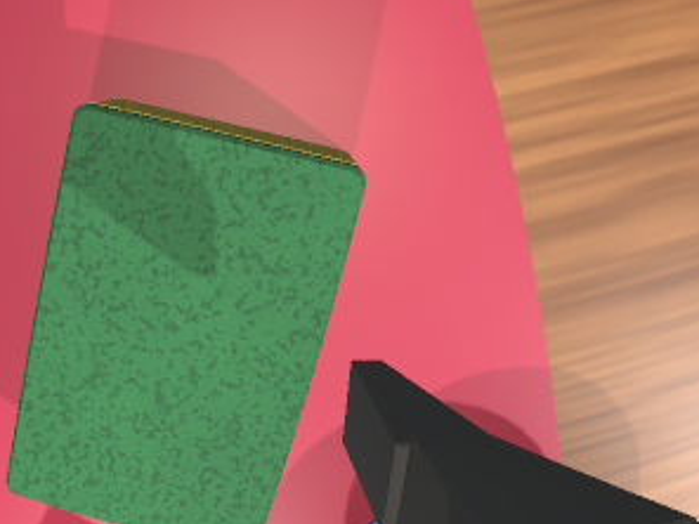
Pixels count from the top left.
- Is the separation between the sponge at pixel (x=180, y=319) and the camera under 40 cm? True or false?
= True.
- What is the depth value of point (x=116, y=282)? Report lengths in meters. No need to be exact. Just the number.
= 0.16
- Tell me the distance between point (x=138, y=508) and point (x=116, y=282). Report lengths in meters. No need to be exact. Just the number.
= 0.05
